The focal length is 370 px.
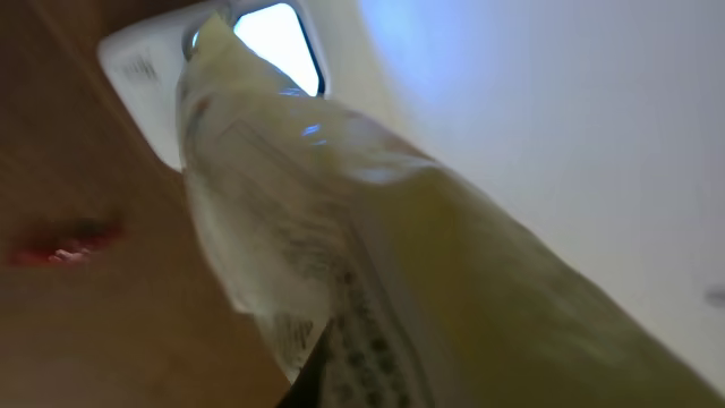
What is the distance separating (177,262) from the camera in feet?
0.975

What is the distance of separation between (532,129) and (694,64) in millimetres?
92

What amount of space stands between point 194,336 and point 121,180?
0.460 feet

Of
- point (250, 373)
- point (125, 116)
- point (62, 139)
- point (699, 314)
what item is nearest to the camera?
point (62, 139)

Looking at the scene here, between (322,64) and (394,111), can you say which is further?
(394,111)

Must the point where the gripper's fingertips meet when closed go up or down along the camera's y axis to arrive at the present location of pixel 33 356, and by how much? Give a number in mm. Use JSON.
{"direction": "down", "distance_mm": 62}

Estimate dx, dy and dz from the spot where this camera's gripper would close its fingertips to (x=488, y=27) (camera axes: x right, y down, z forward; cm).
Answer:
(8.7, -15.2, 15.0)

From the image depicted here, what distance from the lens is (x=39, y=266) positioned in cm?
22.9

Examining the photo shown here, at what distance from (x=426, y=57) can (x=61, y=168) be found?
0.264 meters

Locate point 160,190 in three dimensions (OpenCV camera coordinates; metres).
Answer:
(-0.155, -0.009, 0.284)

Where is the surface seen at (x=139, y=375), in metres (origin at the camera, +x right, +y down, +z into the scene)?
(-0.167, 0.132, 0.277)

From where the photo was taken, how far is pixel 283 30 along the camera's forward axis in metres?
0.269

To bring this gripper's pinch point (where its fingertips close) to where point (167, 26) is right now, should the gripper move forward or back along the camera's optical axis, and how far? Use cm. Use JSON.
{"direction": "forward", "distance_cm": 13.3}

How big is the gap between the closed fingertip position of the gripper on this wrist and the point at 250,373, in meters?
0.311

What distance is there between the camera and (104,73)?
9.97 inches

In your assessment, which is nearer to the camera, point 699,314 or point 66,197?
point 66,197

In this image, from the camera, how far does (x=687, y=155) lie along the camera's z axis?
23.0cm

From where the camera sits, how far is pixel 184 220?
0.300 meters

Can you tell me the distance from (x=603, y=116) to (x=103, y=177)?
13.47 inches

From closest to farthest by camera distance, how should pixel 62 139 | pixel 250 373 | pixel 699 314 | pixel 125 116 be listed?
pixel 62 139 → pixel 125 116 → pixel 699 314 → pixel 250 373

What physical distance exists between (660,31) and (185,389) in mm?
414

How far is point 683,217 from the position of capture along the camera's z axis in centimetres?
25.1

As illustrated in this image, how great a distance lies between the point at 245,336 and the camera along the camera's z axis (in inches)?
13.77

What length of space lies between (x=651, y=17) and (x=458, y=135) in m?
0.139

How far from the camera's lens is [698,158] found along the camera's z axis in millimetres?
227

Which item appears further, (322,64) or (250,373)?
(250,373)

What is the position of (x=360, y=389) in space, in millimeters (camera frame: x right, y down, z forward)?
(0, 31, 61)
